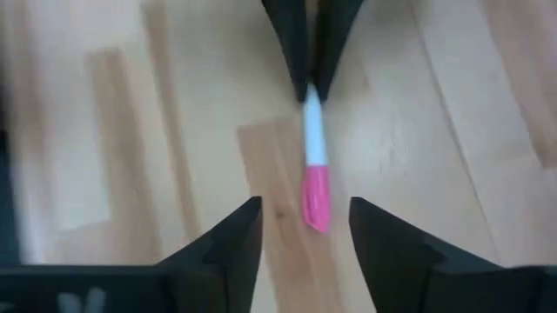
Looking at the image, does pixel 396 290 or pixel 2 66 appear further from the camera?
pixel 2 66

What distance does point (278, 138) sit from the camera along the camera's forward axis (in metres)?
0.18

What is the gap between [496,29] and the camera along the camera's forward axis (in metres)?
0.19

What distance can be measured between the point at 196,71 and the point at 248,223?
0.14 m

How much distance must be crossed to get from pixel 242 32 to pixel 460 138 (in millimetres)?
161

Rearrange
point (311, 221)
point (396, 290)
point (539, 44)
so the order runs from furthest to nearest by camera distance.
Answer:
point (539, 44) → point (311, 221) → point (396, 290)

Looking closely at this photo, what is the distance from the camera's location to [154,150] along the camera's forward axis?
183 millimetres

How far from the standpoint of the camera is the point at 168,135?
7.27 inches

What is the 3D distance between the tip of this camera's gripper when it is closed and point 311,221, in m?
0.06

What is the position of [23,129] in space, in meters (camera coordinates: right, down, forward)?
(-0.173, -0.019, 0.187)

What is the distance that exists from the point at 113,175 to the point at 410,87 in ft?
0.66

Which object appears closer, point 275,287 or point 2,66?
point 275,287

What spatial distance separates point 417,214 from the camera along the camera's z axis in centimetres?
17.3

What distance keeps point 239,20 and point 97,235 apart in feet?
0.56

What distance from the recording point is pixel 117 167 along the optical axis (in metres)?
0.18

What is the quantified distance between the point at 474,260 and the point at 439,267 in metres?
0.01

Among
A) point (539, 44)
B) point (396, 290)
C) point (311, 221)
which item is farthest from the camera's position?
point (539, 44)

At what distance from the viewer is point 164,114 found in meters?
0.19

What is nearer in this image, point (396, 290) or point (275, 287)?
point (396, 290)

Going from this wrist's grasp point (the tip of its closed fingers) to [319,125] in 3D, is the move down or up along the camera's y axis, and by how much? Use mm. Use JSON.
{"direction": "up", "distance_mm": 38}

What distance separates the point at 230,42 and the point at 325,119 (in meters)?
0.09

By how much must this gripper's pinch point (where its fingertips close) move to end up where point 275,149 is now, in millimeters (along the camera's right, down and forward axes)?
(-14, -24, 72)

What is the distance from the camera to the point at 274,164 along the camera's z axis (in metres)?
0.18

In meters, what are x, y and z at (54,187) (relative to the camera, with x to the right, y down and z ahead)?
(-0.147, 0.019, 0.181)

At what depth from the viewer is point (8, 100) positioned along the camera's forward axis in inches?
7.49

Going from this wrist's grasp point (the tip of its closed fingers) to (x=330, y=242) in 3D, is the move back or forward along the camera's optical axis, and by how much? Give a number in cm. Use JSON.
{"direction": "forward", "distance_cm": 6.3}

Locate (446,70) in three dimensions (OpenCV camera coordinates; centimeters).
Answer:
(11.1, -5.8, 18.7)
